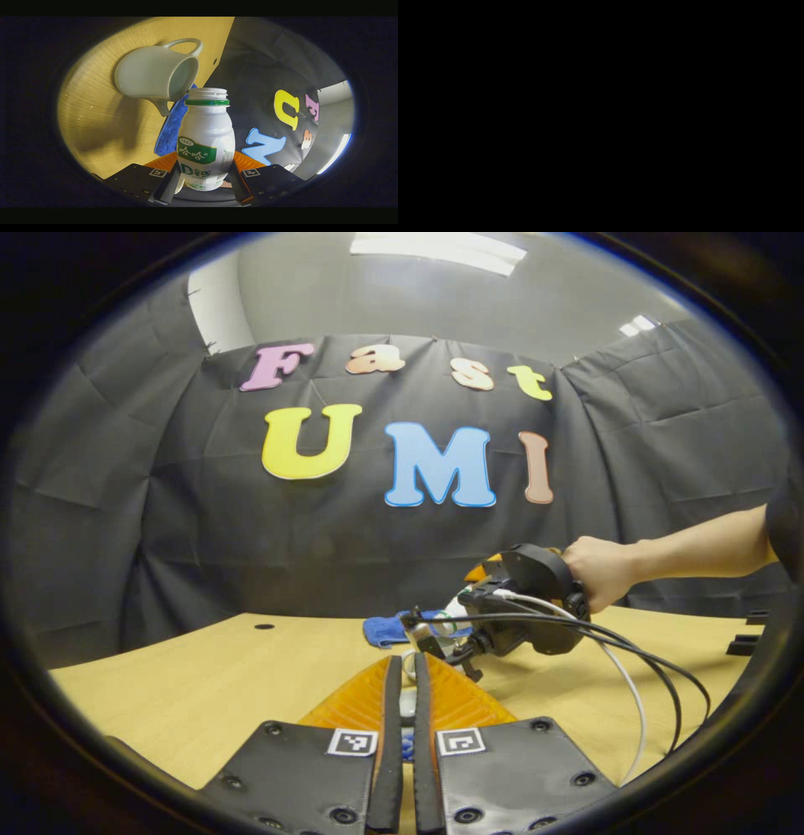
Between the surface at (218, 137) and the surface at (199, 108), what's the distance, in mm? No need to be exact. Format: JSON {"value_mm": 33}
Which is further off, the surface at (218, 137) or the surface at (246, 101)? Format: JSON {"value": "surface at (246, 101)"}
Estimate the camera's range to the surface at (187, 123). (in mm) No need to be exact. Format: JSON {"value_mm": 85}
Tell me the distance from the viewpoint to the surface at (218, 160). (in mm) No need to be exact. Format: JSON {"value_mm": 83}
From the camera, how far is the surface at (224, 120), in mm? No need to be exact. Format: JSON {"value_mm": 84}
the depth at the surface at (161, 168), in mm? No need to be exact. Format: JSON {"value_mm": 84}
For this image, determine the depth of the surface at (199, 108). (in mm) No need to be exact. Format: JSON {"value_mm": 80}
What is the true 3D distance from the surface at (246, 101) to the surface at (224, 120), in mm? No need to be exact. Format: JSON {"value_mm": 532}
